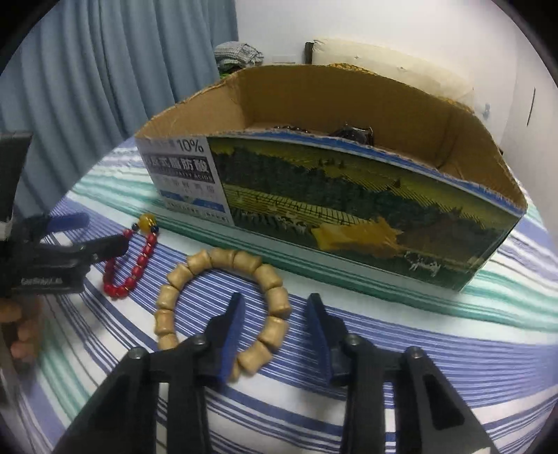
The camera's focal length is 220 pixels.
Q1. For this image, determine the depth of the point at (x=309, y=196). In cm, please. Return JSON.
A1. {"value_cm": 11.1}

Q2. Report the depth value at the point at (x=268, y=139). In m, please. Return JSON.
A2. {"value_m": 0.092}

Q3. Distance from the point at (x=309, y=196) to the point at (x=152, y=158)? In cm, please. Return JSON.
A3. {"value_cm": 12.5}

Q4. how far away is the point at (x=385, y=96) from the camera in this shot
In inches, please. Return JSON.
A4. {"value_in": 7.3}

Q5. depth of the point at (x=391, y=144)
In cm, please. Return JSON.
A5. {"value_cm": 22.9}

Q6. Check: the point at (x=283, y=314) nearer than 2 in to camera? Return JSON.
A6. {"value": false}

